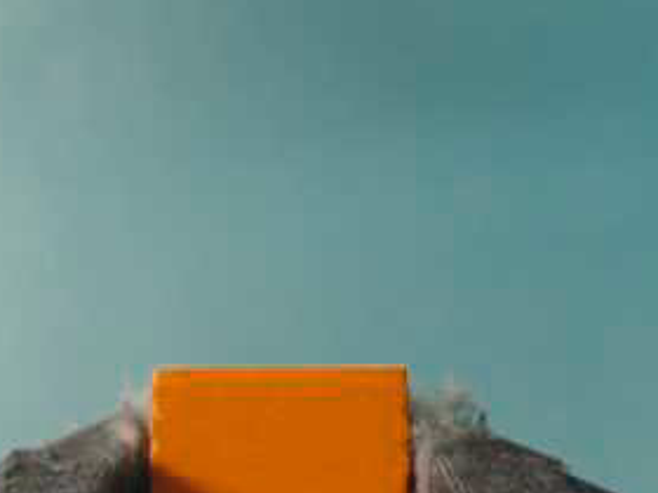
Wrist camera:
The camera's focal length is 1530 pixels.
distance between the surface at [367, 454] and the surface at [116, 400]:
24.4 centimetres.
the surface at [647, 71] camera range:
38.0 centimetres.
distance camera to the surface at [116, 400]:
37.4 centimetres.
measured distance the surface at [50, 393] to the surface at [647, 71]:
16.6 centimetres.
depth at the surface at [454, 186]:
37.8 centimetres.
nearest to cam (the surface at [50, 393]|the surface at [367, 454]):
The surface at [367, 454].
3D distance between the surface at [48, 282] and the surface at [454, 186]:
10.4 centimetres.
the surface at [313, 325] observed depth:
37.4 centimetres.
